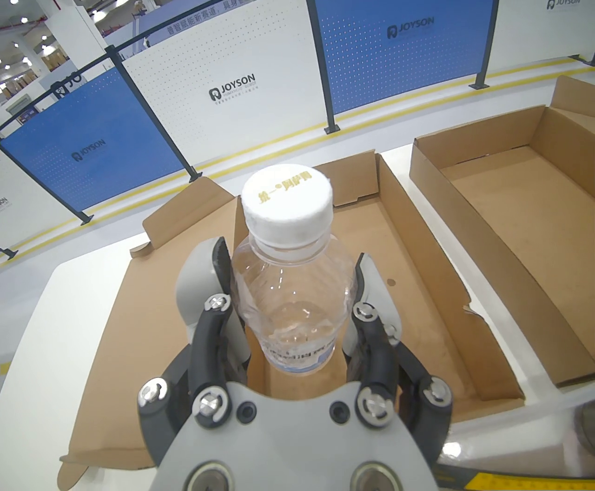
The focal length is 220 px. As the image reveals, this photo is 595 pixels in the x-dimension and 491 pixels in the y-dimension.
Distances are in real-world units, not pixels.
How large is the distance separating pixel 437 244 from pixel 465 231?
0.252ft

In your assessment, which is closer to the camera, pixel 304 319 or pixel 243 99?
pixel 304 319

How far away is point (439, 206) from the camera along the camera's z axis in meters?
0.295

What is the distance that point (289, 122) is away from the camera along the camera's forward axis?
208.4 cm

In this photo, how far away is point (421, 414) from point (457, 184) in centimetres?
36.7

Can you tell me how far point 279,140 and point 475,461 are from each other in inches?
96.48

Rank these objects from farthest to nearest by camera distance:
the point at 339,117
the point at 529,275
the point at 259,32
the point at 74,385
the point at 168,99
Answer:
the point at 339,117 > the point at 168,99 > the point at 259,32 > the point at 74,385 > the point at 529,275

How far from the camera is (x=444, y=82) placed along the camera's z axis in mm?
1938

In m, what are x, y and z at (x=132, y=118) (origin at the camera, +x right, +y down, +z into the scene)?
(-1.399, -1.186, 1.840)

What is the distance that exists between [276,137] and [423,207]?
218.9cm

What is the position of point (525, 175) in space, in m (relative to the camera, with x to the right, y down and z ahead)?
(0.341, -0.116, 0.301)

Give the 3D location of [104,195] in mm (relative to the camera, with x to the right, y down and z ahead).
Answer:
(-2103, -661, 2375)

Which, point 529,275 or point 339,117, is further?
point 339,117

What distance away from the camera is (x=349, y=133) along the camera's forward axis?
197.8 centimetres

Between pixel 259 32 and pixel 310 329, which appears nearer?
pixel 310 329

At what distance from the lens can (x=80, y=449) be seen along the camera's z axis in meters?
0.236

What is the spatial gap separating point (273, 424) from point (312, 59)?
2312 mm

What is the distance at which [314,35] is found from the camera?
5.222 ft

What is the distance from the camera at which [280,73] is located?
1.763 metres

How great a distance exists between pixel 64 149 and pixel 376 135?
2.850 metres

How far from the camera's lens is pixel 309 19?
1519mm

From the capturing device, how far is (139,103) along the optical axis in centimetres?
176.9

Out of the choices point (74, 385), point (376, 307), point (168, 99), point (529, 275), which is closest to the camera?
point (376, 307)
